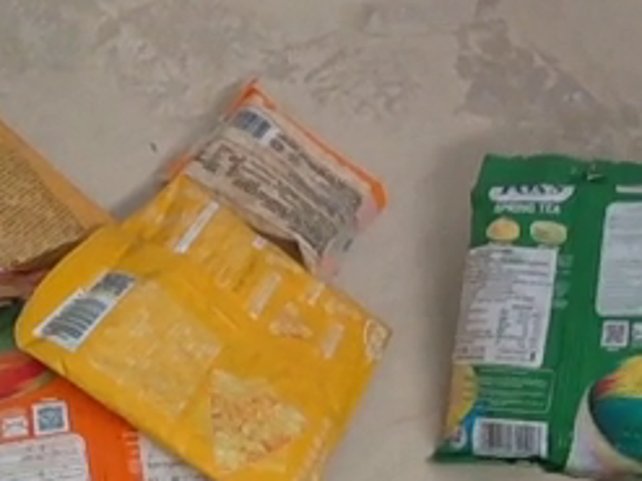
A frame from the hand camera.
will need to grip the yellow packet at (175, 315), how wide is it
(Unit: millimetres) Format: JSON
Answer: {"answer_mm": 133}
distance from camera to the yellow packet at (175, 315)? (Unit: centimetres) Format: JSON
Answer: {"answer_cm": 41}
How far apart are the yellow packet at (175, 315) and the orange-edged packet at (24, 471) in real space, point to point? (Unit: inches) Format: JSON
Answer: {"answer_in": 3}
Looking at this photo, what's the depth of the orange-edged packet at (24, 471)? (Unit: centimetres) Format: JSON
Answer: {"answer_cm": 36}
